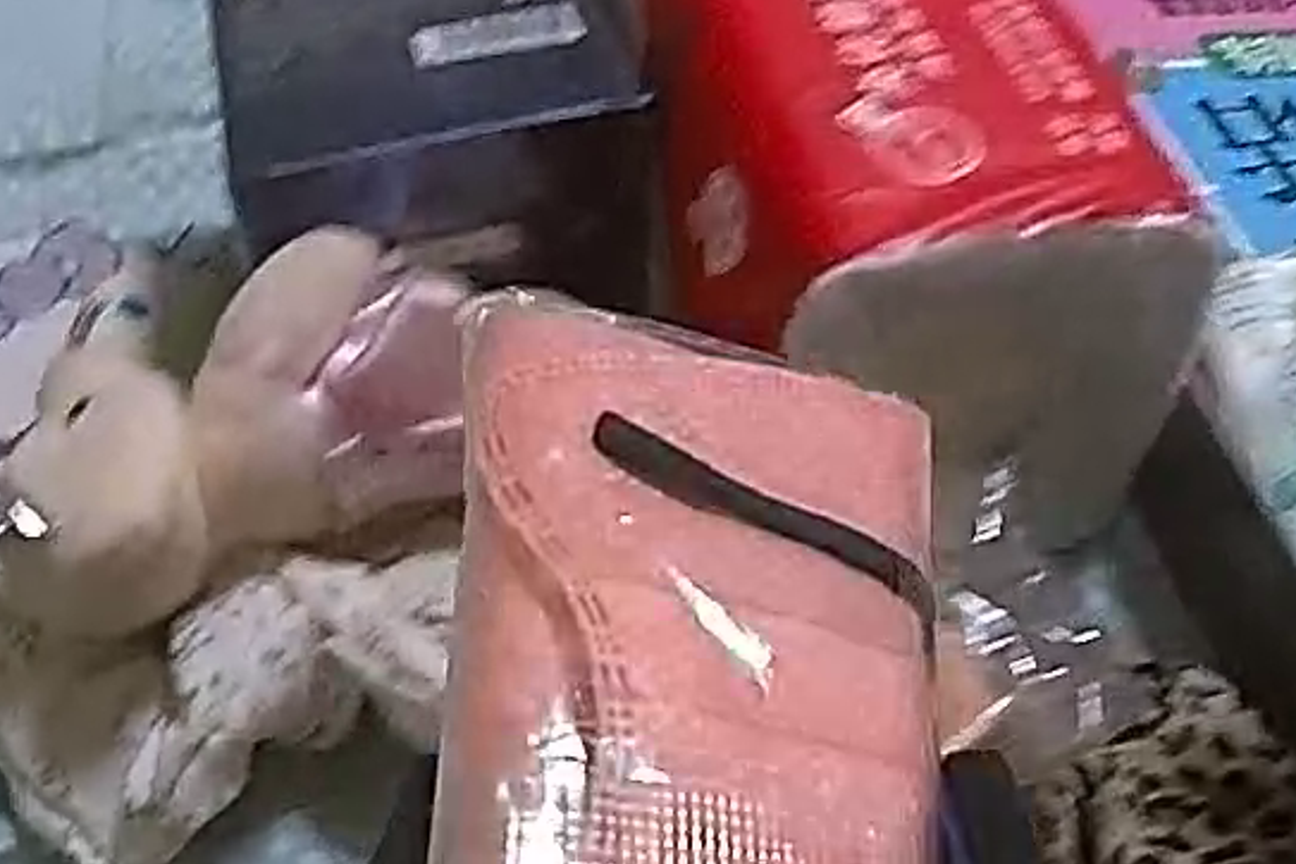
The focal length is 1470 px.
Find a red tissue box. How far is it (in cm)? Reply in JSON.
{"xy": [853, 39], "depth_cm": 23.1}
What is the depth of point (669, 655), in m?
0.109
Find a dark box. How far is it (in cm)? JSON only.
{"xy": [421, 122], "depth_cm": 24.1}
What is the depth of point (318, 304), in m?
0.215
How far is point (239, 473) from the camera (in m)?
0.208
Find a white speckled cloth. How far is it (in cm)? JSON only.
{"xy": [232, 686], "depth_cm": 20.1}
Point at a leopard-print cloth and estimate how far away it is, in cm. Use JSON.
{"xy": [1182, 800], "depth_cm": 23.1}
